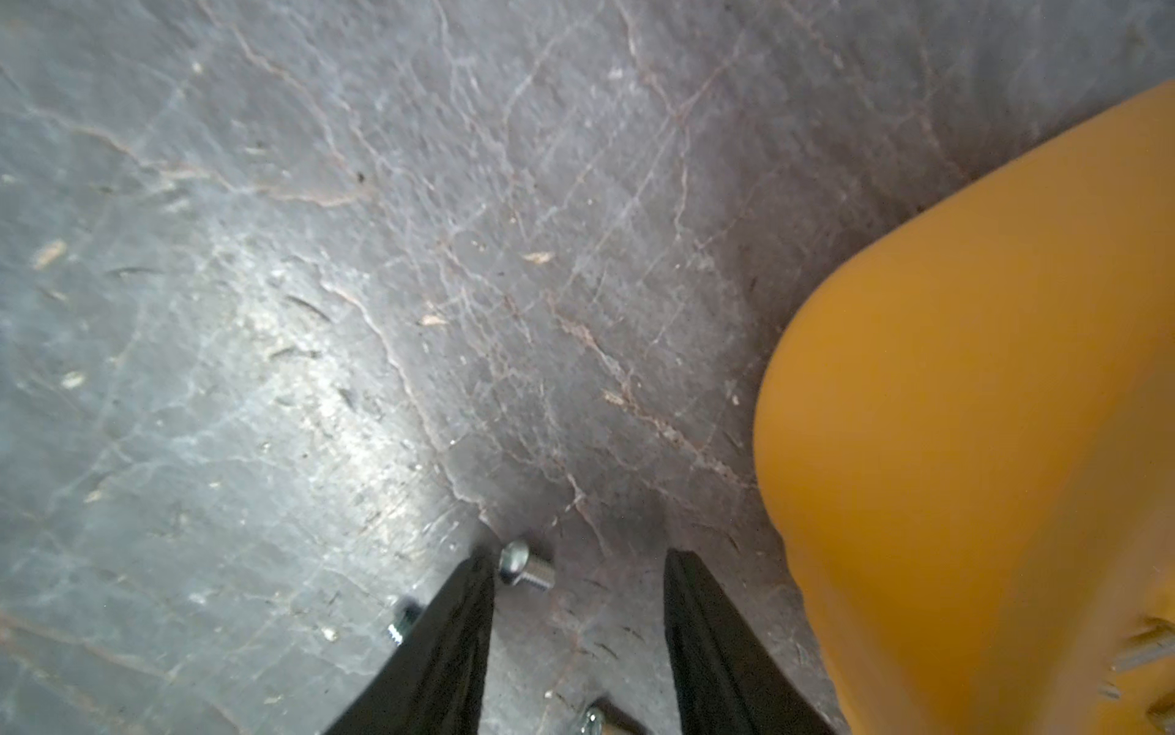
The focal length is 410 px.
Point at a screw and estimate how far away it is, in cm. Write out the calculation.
Location: (520, 568)
Edges: (502, 550), (545, 589)
Apparent span = sqrt((545 - 502)^2 + (589 - 550)^2) = 58 px
Real span: about 1.5 cm
Depth = focal length * real span / apparent span = 410 * 1.5 / 58 = 10.6 cm
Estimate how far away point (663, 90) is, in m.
0.080
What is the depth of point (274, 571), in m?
0.092
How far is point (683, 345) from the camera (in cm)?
9.2
